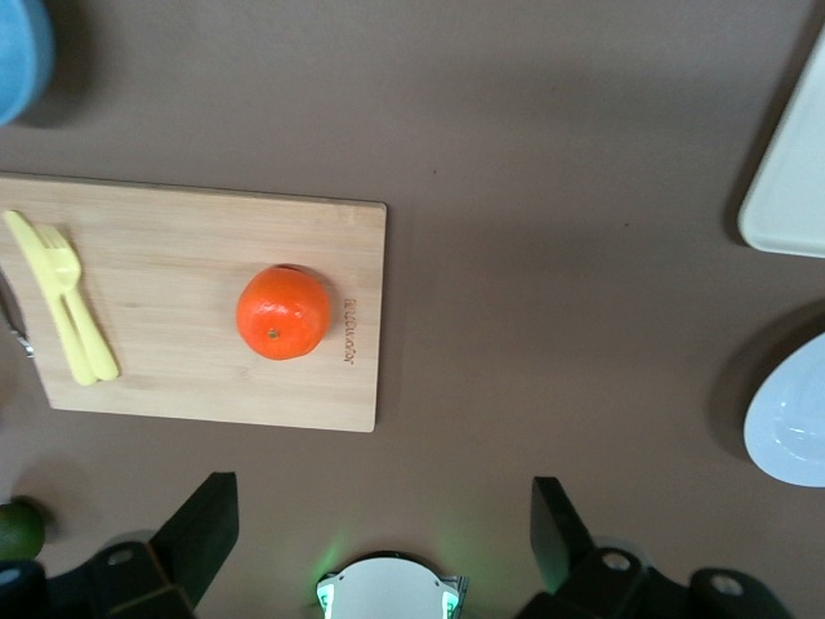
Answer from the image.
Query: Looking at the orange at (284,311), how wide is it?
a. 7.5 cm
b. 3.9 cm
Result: a
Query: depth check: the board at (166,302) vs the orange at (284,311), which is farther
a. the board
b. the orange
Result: a
